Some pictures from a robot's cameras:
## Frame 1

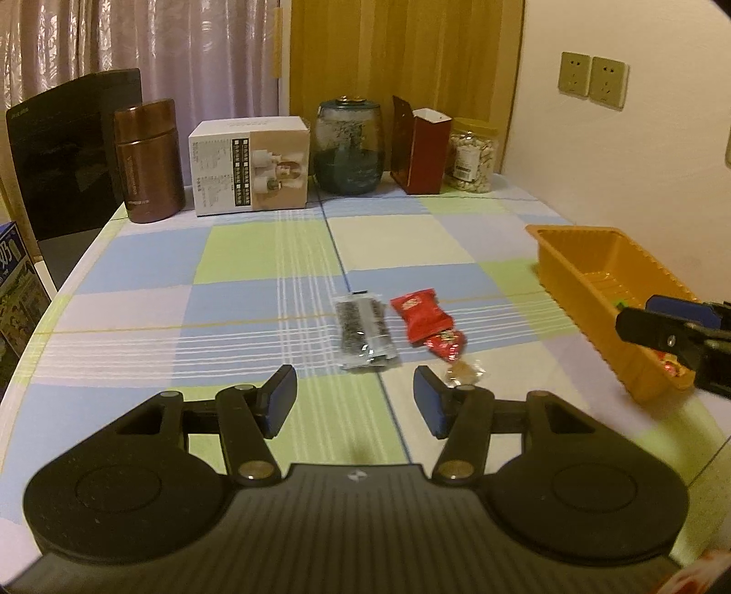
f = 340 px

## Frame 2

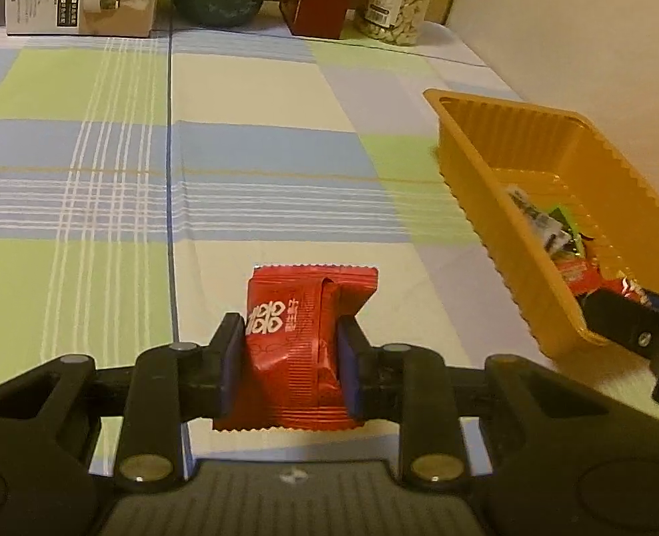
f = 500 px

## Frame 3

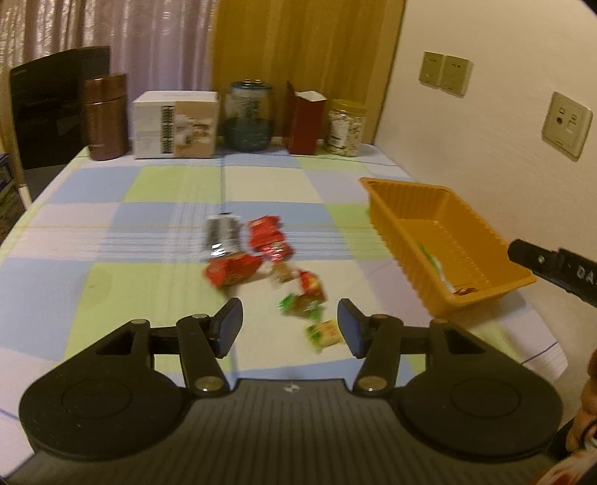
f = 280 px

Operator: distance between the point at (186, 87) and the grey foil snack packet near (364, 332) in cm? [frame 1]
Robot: 140.9 centimeters
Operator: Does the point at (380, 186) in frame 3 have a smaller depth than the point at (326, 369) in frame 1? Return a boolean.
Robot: false
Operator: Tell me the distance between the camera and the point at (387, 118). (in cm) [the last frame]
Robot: 75.5 centimeters
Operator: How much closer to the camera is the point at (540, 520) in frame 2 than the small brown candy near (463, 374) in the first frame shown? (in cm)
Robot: 21.5 centimeters
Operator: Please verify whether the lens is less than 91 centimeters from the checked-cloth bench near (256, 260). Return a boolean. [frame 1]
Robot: true
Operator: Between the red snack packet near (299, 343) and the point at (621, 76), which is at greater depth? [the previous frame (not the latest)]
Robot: the point at (621, 76)
